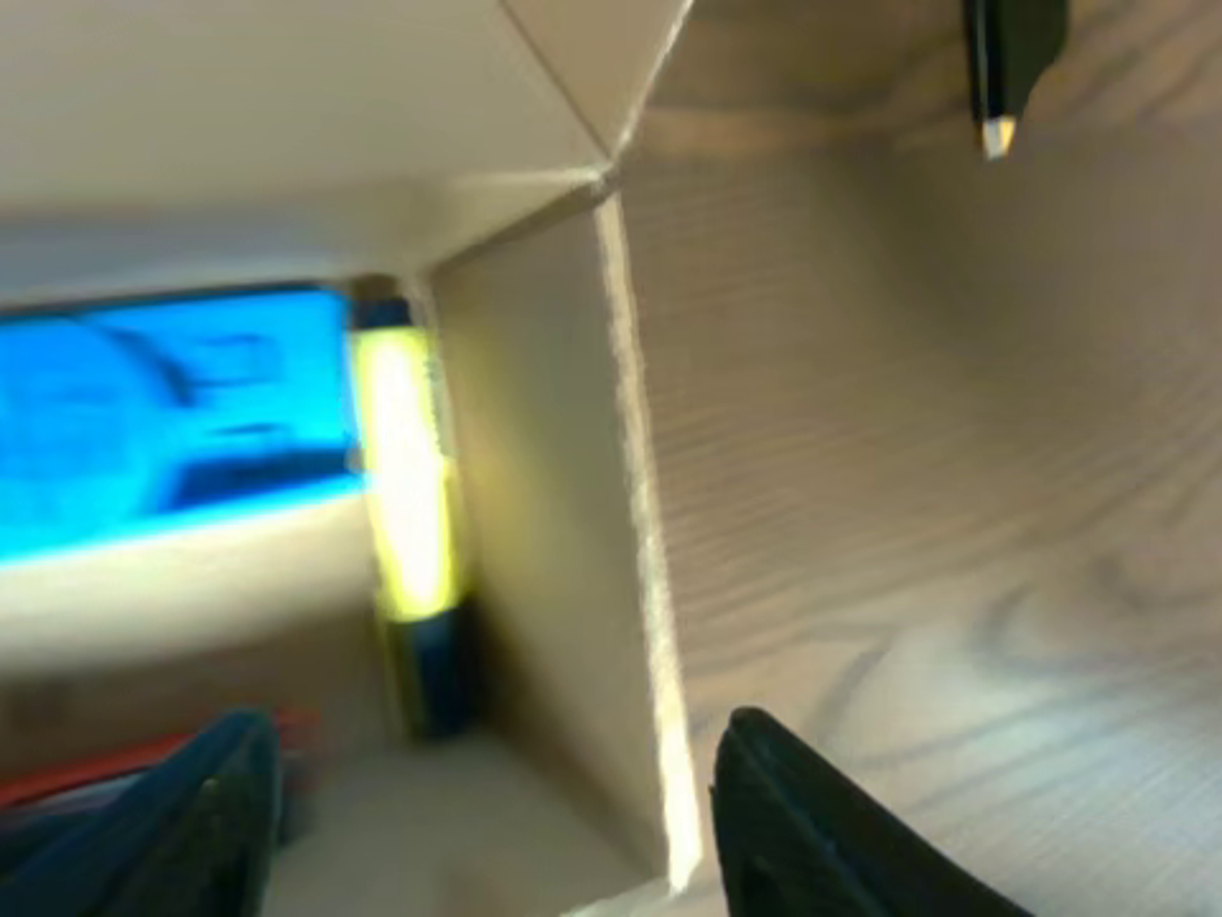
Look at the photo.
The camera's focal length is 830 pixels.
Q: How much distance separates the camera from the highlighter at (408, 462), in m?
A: about 0.214 m
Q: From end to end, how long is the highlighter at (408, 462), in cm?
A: about 11.9 cm
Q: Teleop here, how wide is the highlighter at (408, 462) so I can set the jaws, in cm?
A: about 2.2 cm
